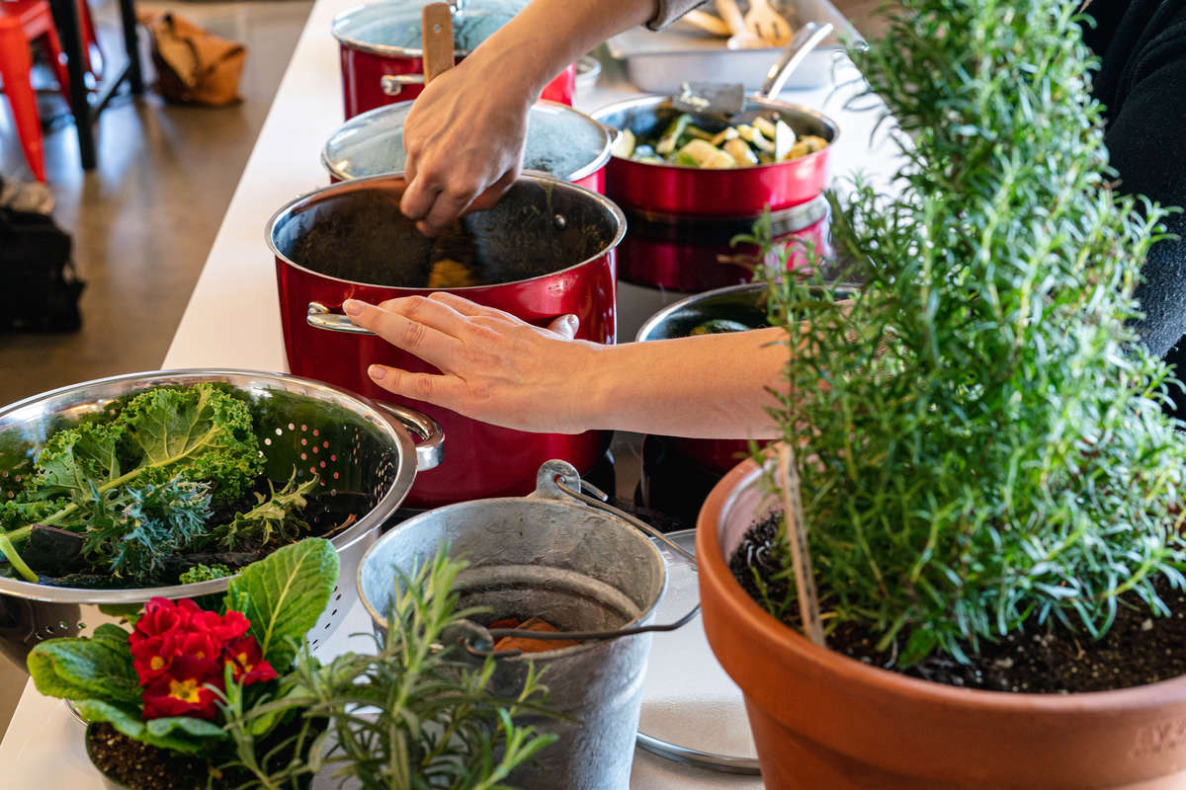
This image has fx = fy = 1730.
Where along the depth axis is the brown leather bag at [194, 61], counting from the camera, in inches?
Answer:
190.8 in
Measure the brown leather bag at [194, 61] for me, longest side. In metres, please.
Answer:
0.360 m
